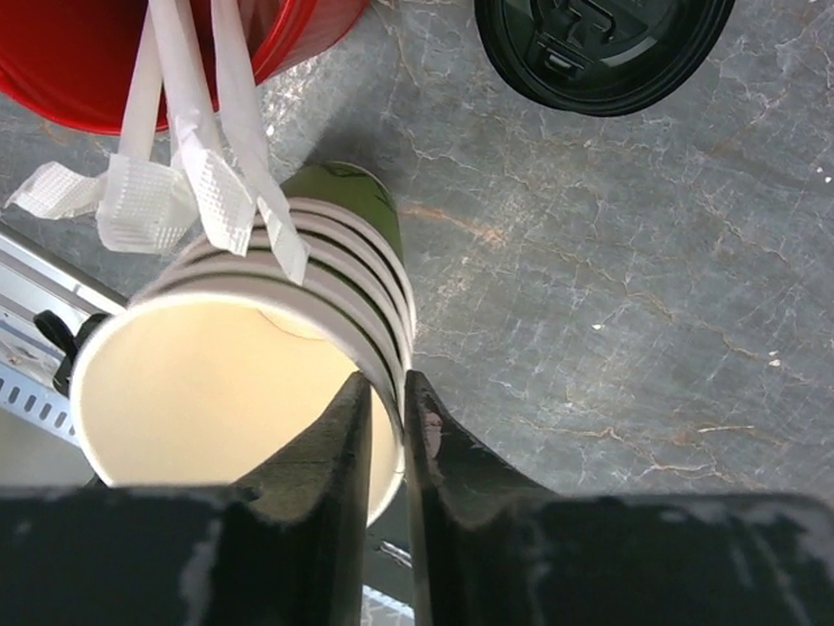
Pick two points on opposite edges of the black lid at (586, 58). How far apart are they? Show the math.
True size ~ 8.2 cm
Edge pixels: (490, 58), (705, 58)
Apparent size = 705 - 490 = 215 px
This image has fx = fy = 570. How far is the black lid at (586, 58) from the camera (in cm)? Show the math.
Depth = focal length * true size / apparent size = 570 * 8.2 / 215 = 21.7 cm
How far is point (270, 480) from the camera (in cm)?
8.1
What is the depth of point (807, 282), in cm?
30.6
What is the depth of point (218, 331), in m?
0.191
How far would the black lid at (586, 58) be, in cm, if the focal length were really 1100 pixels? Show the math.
Depth = focal length * true size / apparent size = 1100 * 8.2 / 215 = 42.0 cm
